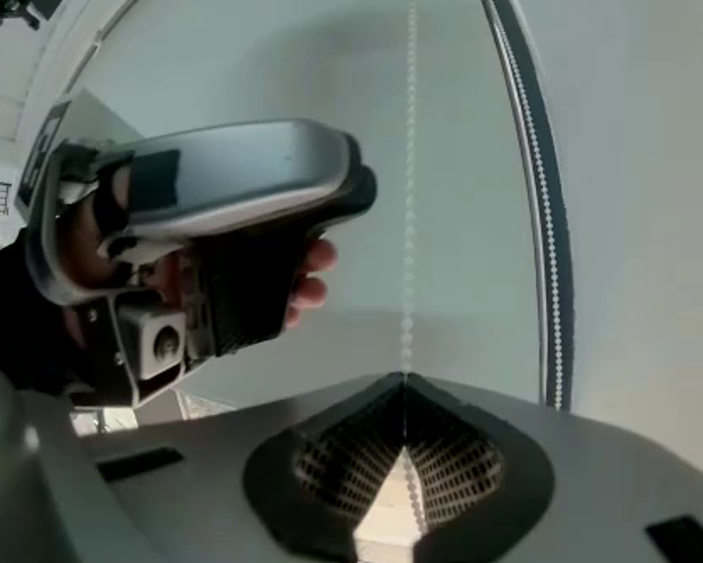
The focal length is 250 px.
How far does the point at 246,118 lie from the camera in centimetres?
39.2

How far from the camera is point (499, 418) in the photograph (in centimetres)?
6.4

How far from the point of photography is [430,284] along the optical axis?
0.970ft

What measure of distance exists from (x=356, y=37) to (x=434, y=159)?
26.0 centimetres

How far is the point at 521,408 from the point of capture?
0.219ft

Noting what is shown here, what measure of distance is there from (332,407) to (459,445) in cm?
4.3

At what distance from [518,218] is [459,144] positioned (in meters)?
0.12

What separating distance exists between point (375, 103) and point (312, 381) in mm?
406

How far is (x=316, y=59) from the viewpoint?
336mm

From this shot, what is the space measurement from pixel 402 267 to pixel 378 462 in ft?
0.79

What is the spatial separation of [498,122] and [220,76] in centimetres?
55.0

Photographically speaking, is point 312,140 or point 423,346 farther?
point 423,346

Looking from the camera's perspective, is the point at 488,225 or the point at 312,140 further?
the point at 488,225

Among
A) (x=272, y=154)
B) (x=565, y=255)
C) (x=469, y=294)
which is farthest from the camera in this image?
(x=469, y=294)

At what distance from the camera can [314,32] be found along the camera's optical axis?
1.102 ft

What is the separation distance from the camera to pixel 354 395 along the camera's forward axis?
9.2cm

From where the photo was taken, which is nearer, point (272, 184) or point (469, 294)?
point (272, 184)

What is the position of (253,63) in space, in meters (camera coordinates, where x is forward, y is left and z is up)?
(0.389, 0.210, 0.406)

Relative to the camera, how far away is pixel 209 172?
7.1 centimetres

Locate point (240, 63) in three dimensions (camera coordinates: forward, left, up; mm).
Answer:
(404, 247, 424)

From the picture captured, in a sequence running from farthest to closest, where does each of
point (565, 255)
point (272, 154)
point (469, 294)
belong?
point (469, 294) > point (565, 255) > point (272, 154)

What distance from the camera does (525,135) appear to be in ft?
0.69

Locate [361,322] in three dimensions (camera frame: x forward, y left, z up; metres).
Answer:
(0.334, -0.012, -0.054)
